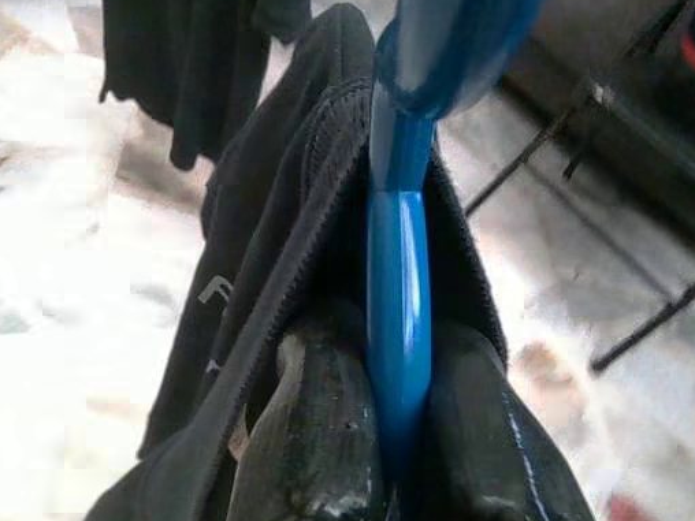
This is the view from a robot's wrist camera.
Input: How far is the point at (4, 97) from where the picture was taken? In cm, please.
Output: About 109.6 cm.
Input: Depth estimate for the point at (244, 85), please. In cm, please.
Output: About 81.8 cm.
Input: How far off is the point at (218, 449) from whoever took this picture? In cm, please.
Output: About 9.2 cm.
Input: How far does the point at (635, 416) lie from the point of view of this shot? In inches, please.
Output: About 42.4 in.
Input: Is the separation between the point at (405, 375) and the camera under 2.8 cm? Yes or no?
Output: No.
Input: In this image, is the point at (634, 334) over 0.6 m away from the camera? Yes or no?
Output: Yes.
